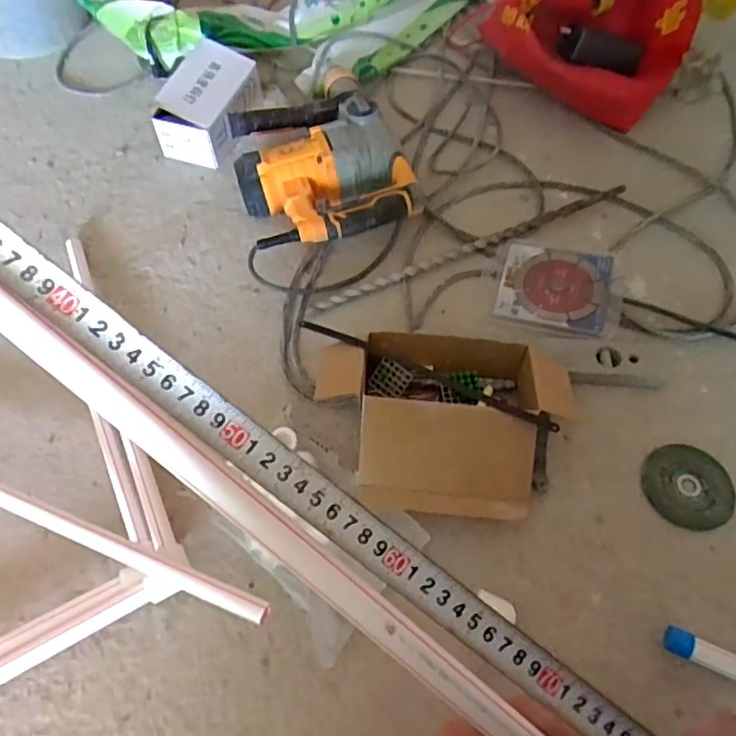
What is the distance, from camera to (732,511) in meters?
0.618

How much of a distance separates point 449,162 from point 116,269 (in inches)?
19.92

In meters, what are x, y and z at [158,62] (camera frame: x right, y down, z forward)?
(-0.350, -0.512, 0.988)

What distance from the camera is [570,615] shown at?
1.894 ft

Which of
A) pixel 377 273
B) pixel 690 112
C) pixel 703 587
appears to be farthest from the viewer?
pixel 690 112

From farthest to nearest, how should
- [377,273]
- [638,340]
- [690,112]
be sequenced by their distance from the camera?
[690,112] → [377,273] → [638,340]

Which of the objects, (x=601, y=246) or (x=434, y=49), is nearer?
(x=601, y=246)

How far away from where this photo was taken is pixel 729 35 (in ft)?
3.762

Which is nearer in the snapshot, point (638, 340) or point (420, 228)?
point (638, 340)

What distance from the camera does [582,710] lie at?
29.9 cm

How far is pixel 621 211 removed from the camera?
32.41 inches

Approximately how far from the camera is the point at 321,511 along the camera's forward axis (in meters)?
0.284

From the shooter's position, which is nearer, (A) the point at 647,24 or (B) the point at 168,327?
(B) the point at 168,327

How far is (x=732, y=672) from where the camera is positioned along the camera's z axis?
520 millimetres

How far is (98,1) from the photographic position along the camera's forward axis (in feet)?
3.326

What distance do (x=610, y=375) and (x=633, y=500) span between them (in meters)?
0.143

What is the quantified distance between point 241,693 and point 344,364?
335 mm

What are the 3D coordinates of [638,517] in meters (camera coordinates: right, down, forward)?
(0.287, 0.159, 0.626)

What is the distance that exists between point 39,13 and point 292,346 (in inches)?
31.73

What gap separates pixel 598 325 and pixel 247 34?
0.775m

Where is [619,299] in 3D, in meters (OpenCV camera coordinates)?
(0.315, -0.085, 0.739)

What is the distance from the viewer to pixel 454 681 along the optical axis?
31.0 cm

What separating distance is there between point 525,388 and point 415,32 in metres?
0.717
